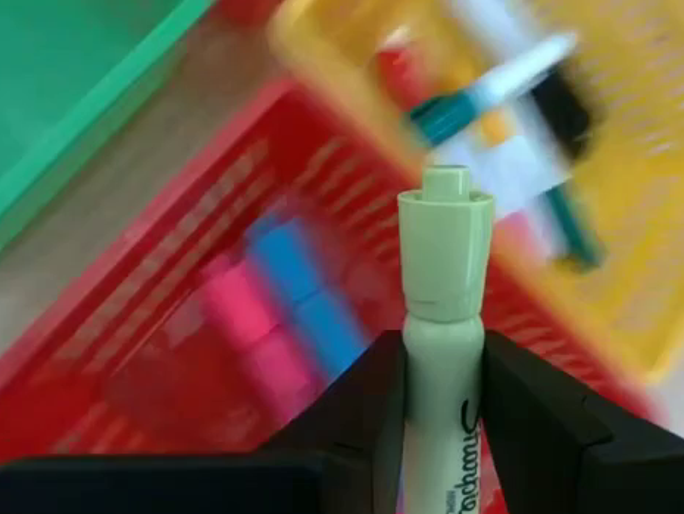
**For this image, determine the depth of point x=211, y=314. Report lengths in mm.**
It's 163 millimeters away.

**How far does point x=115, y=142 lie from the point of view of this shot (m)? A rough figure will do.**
It's about 0.16 meters away.

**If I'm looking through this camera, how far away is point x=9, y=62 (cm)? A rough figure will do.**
15 centimeters, roughly.

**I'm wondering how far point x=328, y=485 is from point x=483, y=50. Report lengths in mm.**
Somewhere around 183 millimeters.

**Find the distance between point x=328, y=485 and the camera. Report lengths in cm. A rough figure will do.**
Approximately 4 centimeters.

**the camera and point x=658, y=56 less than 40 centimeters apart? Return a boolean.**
True

